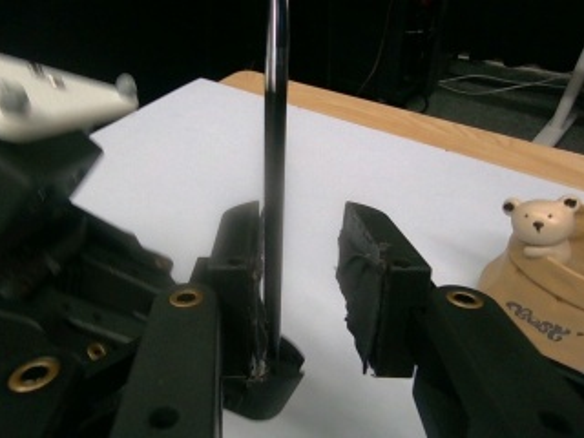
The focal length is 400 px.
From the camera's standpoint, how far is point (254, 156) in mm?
455

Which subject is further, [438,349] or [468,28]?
[468,28]

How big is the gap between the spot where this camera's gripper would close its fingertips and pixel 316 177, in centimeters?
31.2

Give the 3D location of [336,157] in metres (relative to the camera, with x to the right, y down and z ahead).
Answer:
(0.049, -0.068, 0.445)

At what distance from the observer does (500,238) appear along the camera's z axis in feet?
1.132

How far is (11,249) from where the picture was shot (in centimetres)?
12.0

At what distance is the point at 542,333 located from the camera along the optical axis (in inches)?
9.78

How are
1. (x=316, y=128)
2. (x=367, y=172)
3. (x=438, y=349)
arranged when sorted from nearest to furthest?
(x=438, y=349), (x=367, y=172), (x=316, y=128)

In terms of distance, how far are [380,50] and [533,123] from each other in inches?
27.68

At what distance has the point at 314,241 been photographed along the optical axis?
13.85 inches

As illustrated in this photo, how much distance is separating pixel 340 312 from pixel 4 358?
0.225 metres

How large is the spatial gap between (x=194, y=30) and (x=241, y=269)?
149.9 centimetres

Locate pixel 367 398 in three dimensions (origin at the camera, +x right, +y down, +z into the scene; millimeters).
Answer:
(47, 112, 250)

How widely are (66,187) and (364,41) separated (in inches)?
63.03

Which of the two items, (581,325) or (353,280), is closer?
(353,280)

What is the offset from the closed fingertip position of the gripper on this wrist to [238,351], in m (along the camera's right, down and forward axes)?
(-0.011, 0.020, -0.034)

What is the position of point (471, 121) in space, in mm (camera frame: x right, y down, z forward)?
(743, -406, 1703)

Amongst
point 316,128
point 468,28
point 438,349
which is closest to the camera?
point 438,349

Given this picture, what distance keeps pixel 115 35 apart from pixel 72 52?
0.498 ft

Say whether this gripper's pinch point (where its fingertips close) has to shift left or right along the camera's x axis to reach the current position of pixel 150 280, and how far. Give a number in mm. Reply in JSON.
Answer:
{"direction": "left", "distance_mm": 56}

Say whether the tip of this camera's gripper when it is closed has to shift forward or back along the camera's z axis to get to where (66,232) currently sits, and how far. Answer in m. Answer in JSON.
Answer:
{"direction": "forward", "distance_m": 0.027}

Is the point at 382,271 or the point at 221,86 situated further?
the point at 221,86

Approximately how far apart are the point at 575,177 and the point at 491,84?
5.647 ft

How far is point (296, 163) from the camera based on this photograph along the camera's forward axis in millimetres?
441

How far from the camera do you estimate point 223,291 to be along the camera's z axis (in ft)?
0.243

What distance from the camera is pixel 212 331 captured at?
0.060 m

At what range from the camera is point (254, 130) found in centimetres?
49.9
